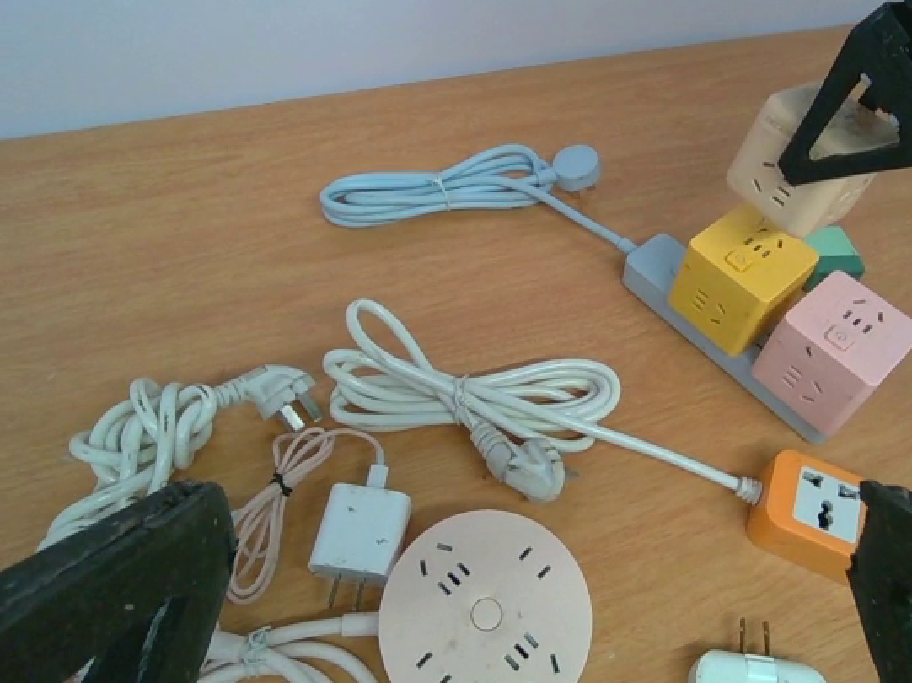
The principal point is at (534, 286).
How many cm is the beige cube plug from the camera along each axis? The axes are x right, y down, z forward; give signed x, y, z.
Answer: (13.6, -4.0, 33.6)
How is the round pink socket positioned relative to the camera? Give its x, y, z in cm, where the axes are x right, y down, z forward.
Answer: (-2.3, 15.3, 30.8)
